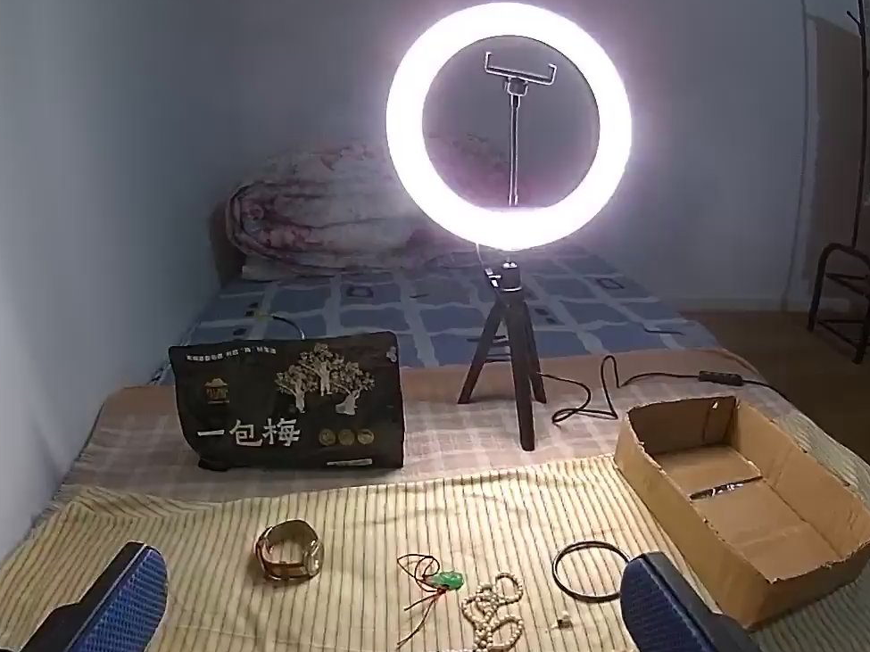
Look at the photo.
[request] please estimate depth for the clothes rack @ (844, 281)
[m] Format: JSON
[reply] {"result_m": 1.519}
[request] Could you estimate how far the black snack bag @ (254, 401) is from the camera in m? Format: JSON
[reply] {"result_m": 0.557}
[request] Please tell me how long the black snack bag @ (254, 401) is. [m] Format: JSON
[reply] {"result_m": 0.239}
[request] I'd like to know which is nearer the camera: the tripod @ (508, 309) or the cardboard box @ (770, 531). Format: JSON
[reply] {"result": "cardboard box"}
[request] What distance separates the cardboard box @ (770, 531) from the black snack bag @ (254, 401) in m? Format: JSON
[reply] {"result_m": 0.535}
